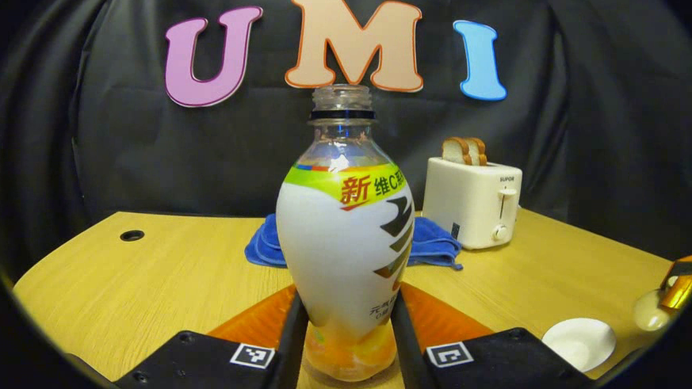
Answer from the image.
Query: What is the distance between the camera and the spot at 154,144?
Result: 48.9 cm
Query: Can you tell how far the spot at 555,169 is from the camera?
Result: 70.1 cm
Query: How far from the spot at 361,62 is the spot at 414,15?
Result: 25.9 cm
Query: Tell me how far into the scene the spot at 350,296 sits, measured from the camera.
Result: 9.8 cm
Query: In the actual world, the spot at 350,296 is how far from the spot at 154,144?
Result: 64.3 cm
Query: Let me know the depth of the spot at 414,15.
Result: 52.8 cm
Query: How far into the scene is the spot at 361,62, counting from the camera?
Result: 54.5 cm
